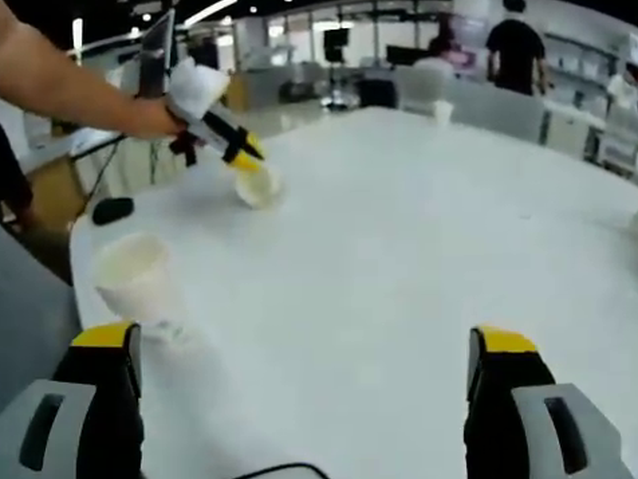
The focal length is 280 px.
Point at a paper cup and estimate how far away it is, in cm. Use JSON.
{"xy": [259, 187], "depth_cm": 47.2}
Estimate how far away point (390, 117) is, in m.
1.038
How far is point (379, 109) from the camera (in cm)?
118.6
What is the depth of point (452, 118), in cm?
100.1
